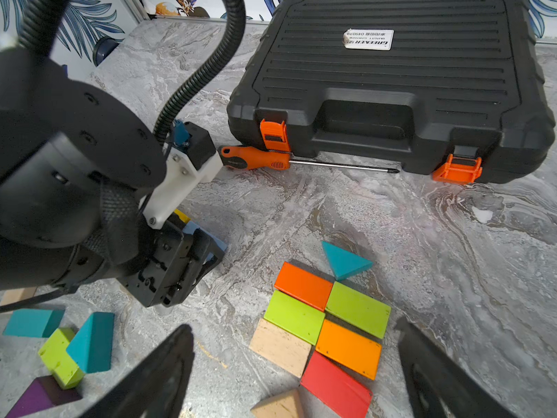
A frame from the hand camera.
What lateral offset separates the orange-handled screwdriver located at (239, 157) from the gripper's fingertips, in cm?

8.5cm left

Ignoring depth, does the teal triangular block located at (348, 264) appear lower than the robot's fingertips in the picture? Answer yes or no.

no

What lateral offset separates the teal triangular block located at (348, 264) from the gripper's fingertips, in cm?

5.2cm right

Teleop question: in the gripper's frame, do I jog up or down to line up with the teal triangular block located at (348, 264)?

down

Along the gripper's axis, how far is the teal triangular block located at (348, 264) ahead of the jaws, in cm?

13.1cm

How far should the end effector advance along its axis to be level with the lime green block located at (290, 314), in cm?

11.0cm

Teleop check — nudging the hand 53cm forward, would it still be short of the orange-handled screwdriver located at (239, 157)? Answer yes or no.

no

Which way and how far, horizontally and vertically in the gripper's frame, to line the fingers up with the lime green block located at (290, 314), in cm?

0.9cm left and 11.9cm down

